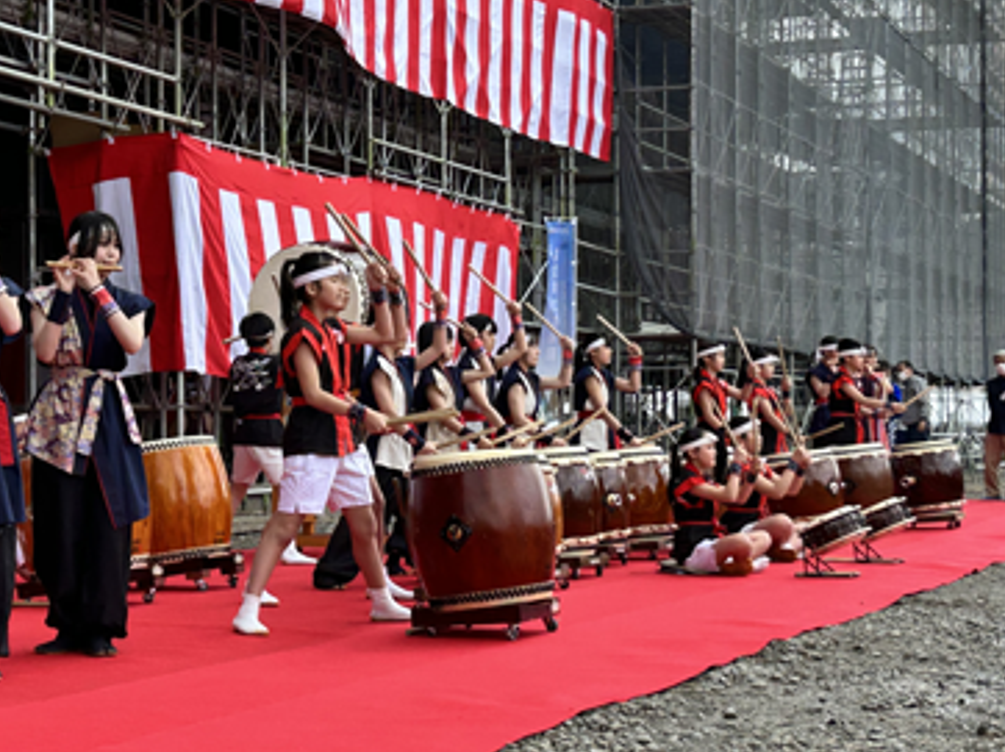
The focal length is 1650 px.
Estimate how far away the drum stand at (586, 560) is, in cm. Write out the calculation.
Edge pixels: (557, 561), (608, 561)
Actual size ≈ 30.2 cm
Size in the image = 608 - 557 = 51 px
Distance from the camera = focal length × actual size / size in the image = 1650 × 30.2 / 51 = 977.1 cm
